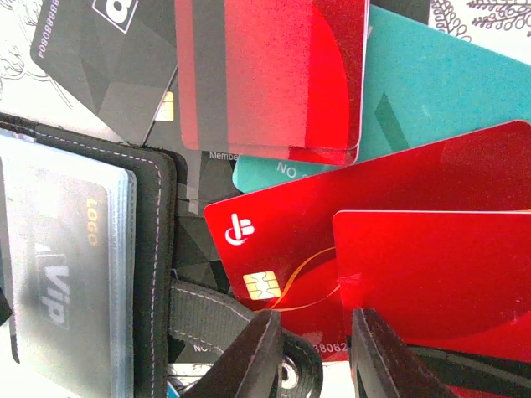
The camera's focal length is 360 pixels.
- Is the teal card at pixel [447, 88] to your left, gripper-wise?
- No.
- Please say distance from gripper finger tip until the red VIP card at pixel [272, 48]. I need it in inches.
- 2.8 in.
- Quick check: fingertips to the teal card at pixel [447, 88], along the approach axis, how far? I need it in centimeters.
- 0.7 cm.
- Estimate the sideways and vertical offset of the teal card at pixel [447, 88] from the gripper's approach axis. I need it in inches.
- 1.0 in to the right, 2.4 in up.
